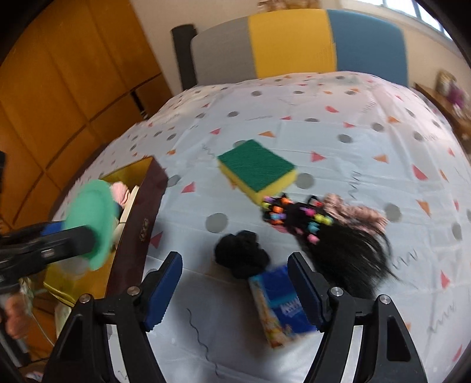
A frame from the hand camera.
What sign is the pinkish scrunchie @ (356, 212)'s horizontal offset from centre if rightward counts as positive, positive or negative? Positive
Camera's view: is rightward or leftward the way to push the pinkish scrunchie @ (356, 212) so it ends up touching the blue-and-yellow packet @ (282, 306)? Leftward
